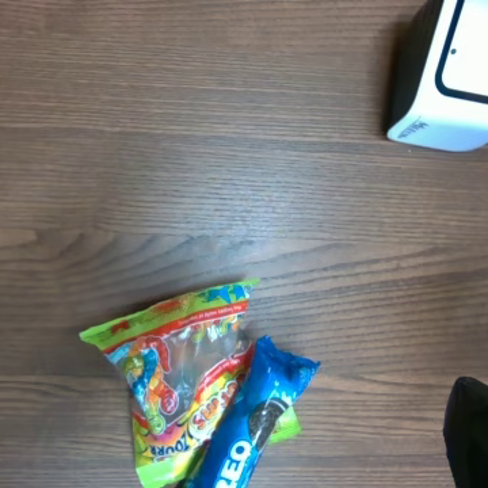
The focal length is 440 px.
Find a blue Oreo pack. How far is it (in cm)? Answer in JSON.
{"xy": [282, 372], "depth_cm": 34.2}
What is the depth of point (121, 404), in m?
0.378
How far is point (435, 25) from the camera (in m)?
0.338
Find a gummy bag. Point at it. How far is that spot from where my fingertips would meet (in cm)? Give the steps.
Where the fingertips would meet: at (204, 401), depth ≈ 9.5 cm
Gummy bag: at (176, 346), depth ≈ 32.9 cm
Ahead = object depth − fingertip depth = 32.9 − 9.5 = 23.4 cm
Right of the fingertips ≈ -2.3 cm
Down from the fingertips ≈ 4.1 cm
Distance = √(ahead² + right² + down²) = √(23.4² + (-2.3)² + 4.1²) = 23.9 cm
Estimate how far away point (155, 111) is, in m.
0.389
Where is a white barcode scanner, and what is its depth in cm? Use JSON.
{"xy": [469, 53], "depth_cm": 34.1}
